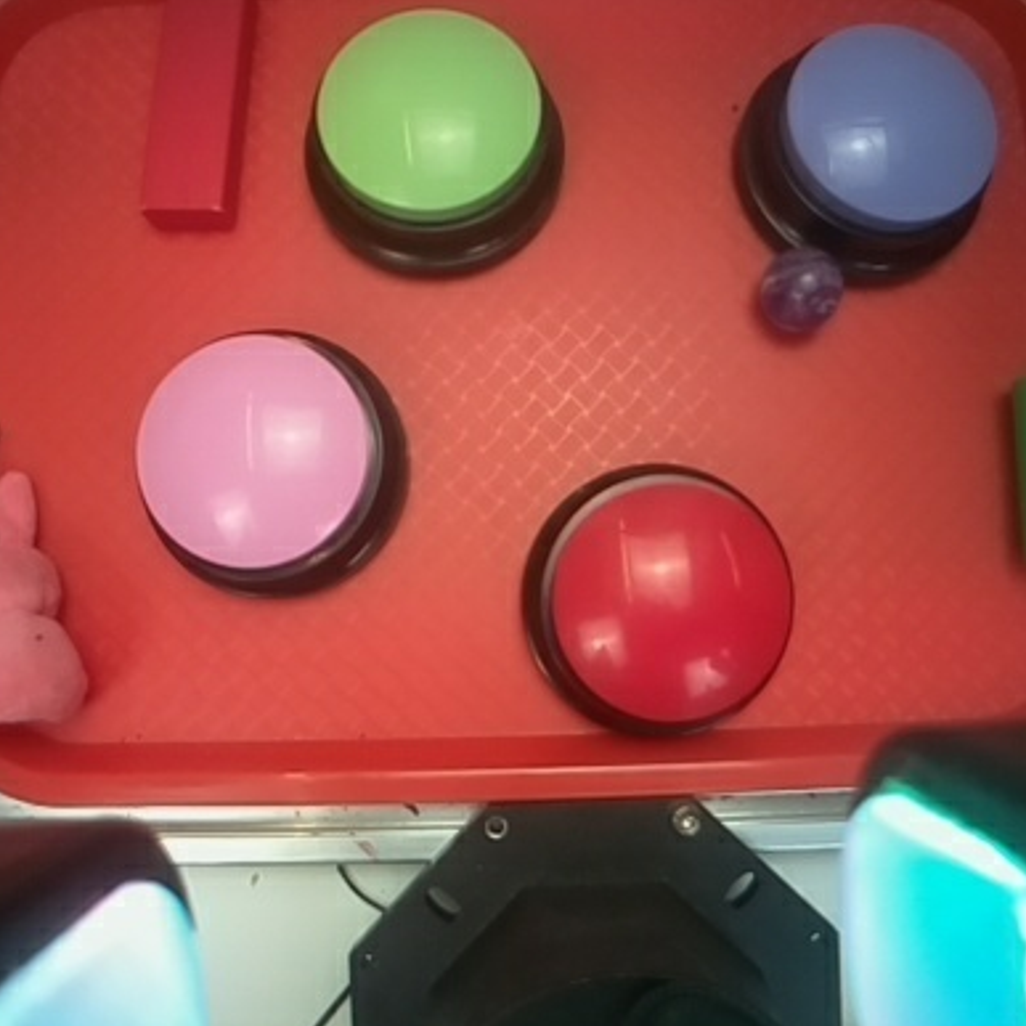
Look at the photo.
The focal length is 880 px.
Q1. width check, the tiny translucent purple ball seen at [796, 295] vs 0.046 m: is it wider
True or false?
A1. false

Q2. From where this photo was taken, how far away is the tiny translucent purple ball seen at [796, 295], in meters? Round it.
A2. about 0.28 m

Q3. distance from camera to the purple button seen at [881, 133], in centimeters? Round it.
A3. about 27 cm

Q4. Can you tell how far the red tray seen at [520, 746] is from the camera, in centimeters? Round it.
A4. about 29 cm

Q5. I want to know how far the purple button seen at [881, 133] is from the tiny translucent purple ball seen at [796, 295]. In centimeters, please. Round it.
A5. about 6 cm

